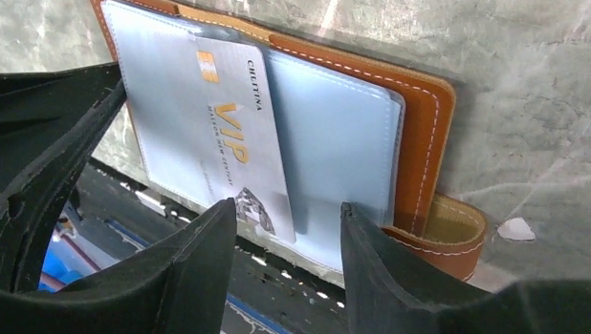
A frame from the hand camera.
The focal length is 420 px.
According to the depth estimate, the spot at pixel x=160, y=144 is 199 millimeters from the camera.
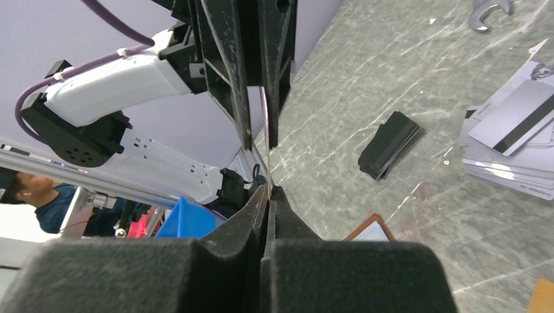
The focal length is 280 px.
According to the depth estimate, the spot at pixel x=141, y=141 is 463 millimeters from the camera.
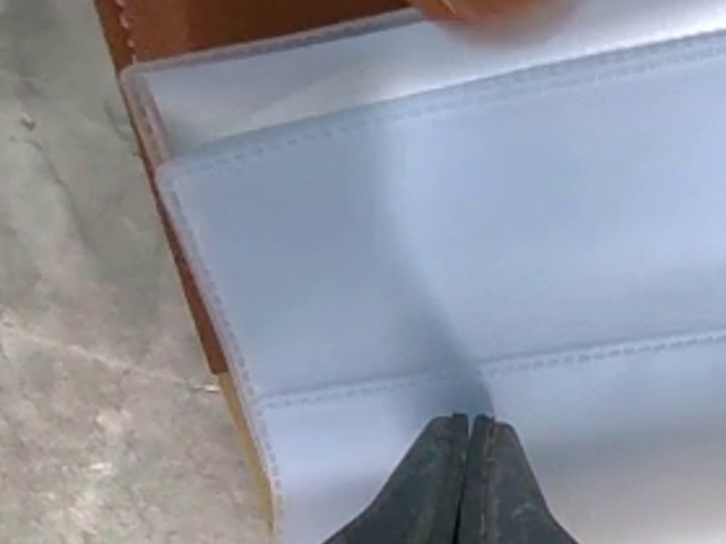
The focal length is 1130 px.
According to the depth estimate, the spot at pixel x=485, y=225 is 144 millimeters from the camera.
